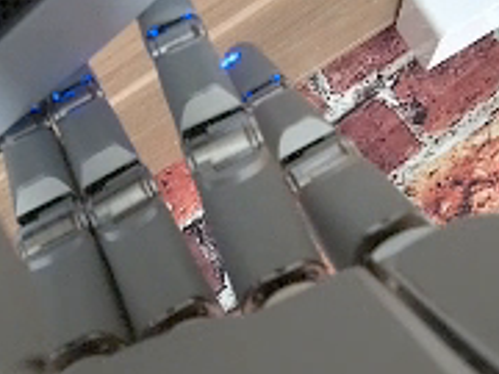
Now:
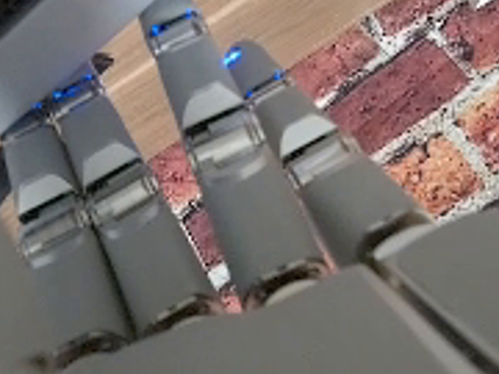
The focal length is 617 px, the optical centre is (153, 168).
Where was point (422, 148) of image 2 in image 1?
hidden
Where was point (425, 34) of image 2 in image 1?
[375, 93]
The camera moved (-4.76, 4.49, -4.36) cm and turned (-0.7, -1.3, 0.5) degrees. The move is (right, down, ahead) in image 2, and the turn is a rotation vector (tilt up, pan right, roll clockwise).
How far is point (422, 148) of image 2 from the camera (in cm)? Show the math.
Same point in image 1: hidden, so can't triangulate
Depth ≈ 53.1 cm
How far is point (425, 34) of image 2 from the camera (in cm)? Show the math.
Same point in image 1: (375, 93)
Lens distortion: small, but non-square pixels can throw off triangulation
Depth ≈ 54.5 cm
